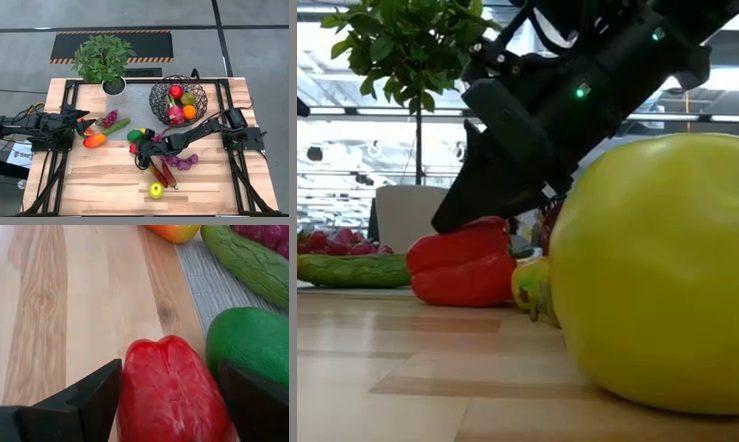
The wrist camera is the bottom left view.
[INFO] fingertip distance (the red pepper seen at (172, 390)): 16 millimeters
